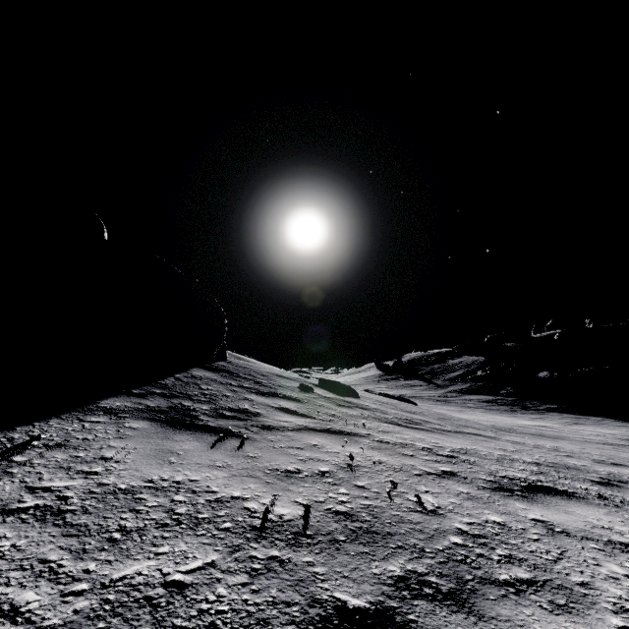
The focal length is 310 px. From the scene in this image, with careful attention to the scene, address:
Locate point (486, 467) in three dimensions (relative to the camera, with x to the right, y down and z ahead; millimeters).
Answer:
(1918, 1700, 3498)

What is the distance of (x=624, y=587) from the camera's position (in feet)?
4.95

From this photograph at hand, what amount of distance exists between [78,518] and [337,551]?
125 cm

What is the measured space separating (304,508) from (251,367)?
320 inches

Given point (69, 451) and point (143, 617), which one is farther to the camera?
point (69, 451)

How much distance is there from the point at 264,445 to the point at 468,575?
2035 mm

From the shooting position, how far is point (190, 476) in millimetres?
2152

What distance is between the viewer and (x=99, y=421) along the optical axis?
3.21 meters

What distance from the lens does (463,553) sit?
1.63m

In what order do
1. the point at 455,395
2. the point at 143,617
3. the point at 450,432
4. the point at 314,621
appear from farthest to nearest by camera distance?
the point at 455,395
the point at 450,432
the point at 314,621
the point at 143,617

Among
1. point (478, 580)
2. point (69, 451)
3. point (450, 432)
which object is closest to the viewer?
point (478, 580)

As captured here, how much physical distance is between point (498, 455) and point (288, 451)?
3130 millimetres

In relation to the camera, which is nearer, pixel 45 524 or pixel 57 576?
pixel 57 576

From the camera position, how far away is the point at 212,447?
2.83m

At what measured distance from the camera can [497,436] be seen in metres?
6.94

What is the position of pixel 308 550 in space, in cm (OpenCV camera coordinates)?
(-3, 111, 148)

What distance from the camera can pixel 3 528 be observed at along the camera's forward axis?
1.36m

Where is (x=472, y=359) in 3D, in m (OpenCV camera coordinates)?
(25.03, 7.10, 49.91)

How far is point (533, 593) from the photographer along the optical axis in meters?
1.38

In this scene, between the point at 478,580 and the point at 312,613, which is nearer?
the point at 312,613

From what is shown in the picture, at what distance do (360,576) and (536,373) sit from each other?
42.4 metres

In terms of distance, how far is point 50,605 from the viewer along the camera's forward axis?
1.01 meters

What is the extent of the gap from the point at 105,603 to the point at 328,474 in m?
1.72
